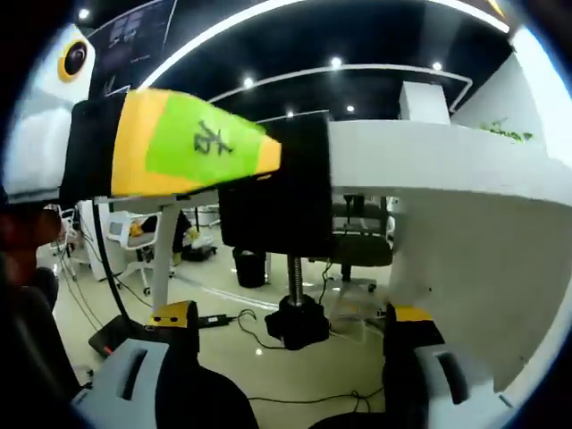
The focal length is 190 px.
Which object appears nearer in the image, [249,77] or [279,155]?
[279,155]

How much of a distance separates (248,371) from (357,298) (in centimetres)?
84.9

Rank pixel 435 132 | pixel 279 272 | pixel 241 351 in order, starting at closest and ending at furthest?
pixel 435 132 < pixel 241 351 < pixel 279 272

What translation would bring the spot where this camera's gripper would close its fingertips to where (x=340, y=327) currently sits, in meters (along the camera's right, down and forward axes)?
(0.238, 0.549, 0.734)

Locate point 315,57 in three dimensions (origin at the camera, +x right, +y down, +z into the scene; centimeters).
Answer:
(32.0, -245.1, 217.1)

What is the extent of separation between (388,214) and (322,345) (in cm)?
91.4

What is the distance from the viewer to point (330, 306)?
3.493 ft

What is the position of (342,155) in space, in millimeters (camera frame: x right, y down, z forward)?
(16, -20, 60)

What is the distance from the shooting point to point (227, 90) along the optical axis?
3.041m

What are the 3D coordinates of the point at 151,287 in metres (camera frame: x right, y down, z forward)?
(-1.097, 0.556, 1.062)

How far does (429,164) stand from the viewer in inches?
1.99

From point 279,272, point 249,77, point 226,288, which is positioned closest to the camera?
point 226,288

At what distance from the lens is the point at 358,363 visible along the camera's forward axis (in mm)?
595

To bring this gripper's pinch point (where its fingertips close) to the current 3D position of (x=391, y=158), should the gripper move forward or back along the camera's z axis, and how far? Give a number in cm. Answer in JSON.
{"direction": "back", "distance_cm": 7.2}

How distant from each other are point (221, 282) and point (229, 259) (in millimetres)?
549

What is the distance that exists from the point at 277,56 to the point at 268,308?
3254 millimetres

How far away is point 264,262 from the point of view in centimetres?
145.3

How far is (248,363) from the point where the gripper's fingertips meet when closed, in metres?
0.797

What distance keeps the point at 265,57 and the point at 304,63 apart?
2.057ft

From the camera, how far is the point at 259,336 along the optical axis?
808mm

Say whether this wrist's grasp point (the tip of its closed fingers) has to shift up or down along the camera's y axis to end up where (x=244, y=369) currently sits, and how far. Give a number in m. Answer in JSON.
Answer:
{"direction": "down", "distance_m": 0.600}

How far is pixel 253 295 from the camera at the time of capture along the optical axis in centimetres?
126.5

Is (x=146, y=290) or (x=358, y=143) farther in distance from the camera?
(x=146, y=290)

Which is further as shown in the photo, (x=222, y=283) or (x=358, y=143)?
(x=222, y=283)

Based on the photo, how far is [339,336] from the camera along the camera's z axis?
79.1 centimetres

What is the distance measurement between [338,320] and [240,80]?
3820mm

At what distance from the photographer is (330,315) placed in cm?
98.1
